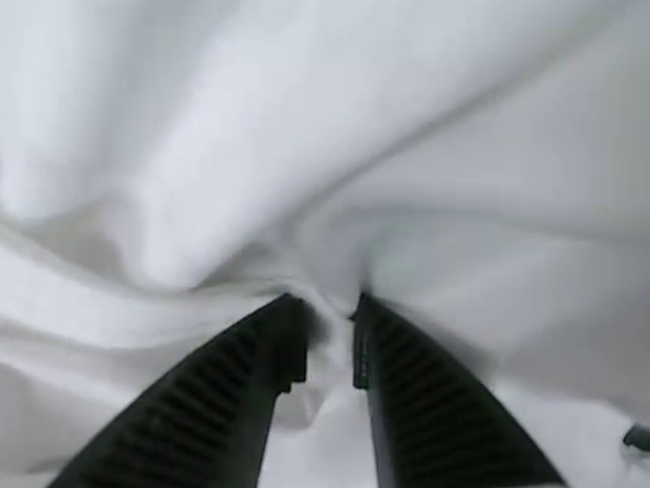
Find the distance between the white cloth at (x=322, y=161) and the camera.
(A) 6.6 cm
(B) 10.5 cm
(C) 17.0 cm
(B) 10.5 cm
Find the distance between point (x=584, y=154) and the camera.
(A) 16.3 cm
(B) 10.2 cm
(B) 10.2 cm
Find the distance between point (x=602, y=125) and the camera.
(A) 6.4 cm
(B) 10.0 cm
(B) 10.0 cm
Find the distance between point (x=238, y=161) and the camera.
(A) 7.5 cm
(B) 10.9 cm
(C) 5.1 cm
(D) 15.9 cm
(B) 10.9 cm
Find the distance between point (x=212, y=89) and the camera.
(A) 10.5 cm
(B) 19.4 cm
(A) 10.5 cm
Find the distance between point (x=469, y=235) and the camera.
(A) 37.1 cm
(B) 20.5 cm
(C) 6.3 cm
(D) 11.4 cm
(D) 11.4 cm
